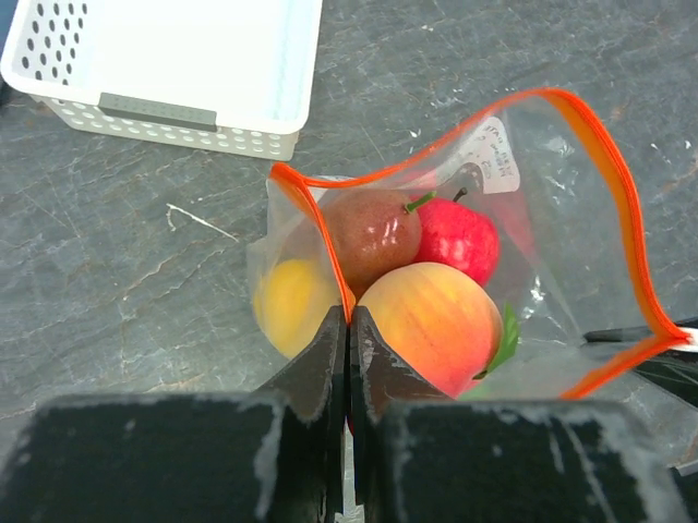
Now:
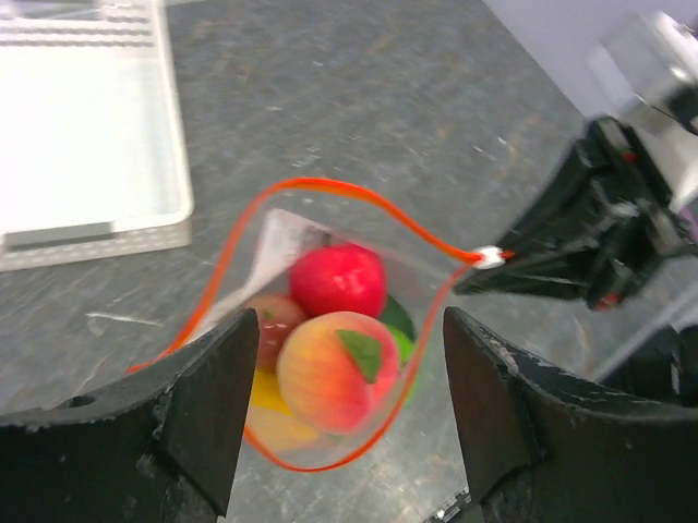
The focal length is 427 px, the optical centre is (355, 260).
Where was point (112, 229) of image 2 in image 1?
[214, 121]
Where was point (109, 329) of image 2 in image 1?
[185, 228]
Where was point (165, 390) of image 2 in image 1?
on the gripper
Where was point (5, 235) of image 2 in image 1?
[102, 95]
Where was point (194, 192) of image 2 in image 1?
[311, 102]
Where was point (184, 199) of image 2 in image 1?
[303, 109]
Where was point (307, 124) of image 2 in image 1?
[459, 58]
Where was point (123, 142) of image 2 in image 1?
[252, 23]
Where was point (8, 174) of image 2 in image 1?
[127, 28]
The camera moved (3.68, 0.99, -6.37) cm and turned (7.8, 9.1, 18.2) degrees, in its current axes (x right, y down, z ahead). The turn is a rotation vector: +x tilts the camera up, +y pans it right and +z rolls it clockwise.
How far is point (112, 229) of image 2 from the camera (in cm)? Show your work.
In image 1: (214, 121)
Lens distortion: small
With the camera's turn undone = (214, 121) rotated by (-7.8, -9.1, -18.2) degrees = (110, 238)
Disparity in y = 238 - 229 = 9 px, too small to triangulate
Estimated depth ≈ 35.4 cm
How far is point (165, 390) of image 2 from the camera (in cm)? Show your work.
In image 1: it moves with the camera, so can't triangulate
Estimated depth ≈ 7.9 cm
